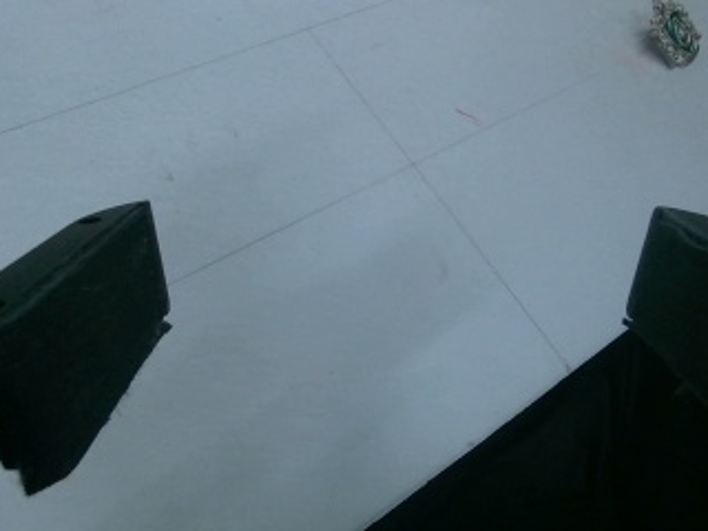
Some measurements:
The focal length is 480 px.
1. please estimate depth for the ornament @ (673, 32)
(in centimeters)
25.5 centimeters
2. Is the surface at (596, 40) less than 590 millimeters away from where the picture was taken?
Yes
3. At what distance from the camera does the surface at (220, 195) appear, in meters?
0.192 meters
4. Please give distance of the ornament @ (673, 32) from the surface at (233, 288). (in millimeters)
269 millimeters
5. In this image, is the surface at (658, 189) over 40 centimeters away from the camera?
No
